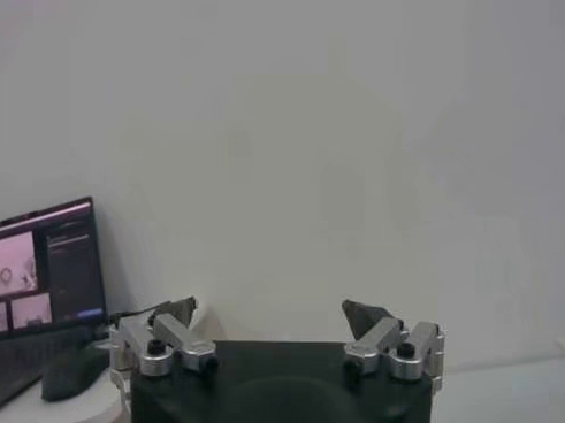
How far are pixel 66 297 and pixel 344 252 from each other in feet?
1.793

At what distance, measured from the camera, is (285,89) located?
671 millimetres

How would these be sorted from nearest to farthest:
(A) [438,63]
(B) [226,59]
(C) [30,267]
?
(A) [438,63]
(B) [226,59]
(C) [30,267]

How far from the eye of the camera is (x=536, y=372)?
1.998 ft

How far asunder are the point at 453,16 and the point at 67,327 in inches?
34.75

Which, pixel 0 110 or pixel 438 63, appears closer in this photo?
pixel 438 63

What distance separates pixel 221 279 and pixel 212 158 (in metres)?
0.232

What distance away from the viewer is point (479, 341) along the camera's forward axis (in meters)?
0.657

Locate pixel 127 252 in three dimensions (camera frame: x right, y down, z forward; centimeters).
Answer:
(-31.5, 8.3, 74.5)

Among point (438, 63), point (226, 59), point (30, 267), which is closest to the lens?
point (438, 63)

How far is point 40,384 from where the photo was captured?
497 mm

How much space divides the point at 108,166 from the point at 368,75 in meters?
0.520

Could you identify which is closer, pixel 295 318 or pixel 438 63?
pixel 438 63

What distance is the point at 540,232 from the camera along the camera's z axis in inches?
24.83

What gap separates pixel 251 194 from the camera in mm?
696

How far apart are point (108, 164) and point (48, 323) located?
13.30 inches

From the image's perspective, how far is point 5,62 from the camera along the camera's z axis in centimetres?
75.2

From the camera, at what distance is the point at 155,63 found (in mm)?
704

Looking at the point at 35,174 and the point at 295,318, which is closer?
the point at 295,318

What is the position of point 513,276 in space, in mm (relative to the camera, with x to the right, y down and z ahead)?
(377, 106, 642)

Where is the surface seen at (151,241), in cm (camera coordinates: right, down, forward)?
(-26.1, 6.0, 73.5)

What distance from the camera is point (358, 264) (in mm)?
678

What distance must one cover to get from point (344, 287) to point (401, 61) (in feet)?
1.301
